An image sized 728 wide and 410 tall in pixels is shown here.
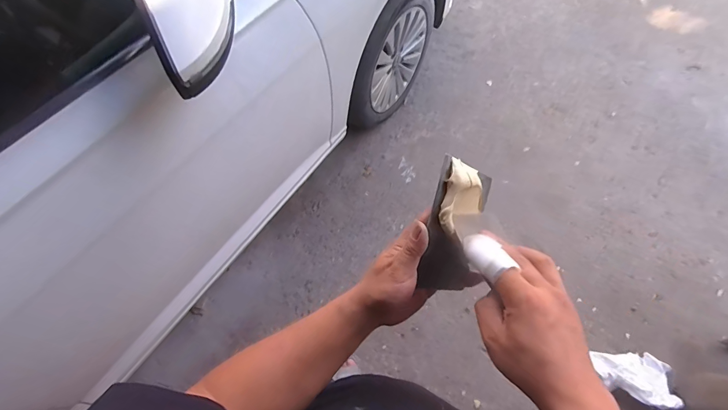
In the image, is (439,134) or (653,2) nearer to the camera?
(439,134)

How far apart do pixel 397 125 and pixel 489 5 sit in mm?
1046

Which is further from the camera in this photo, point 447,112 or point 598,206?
point 447,112

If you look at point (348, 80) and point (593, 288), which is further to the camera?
point (593, 288)

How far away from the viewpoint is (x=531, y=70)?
1.841 meters

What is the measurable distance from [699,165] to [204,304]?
2.264 meters

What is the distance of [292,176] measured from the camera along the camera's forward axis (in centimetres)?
125.1

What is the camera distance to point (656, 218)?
152.7 cm

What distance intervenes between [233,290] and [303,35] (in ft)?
3.311

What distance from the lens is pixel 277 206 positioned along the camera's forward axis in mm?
1272

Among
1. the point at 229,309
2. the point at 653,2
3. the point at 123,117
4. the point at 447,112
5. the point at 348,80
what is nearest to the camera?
the point at 123,117

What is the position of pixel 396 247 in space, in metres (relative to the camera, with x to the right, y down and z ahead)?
(0.033, 0.044, 0.358)

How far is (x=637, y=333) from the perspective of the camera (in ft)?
4.427

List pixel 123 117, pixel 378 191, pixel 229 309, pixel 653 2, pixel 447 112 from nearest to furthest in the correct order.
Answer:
pixel 123 117
pixel 229 309
pixel 378 191
pixel 447 112
pixel 653 2

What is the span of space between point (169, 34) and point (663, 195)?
1.928m

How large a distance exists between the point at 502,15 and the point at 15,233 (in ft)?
7.617

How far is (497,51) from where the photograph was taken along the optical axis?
192.5cm

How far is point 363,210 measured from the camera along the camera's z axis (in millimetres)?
1559

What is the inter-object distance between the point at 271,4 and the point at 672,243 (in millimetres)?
1755

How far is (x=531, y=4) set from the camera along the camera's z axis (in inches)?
82.07

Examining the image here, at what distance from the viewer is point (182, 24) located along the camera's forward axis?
554mm

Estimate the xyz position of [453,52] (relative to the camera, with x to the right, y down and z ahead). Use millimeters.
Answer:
(500, -851, 1969)

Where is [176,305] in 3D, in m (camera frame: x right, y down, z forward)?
(-0.565, 0.304, 1.065)
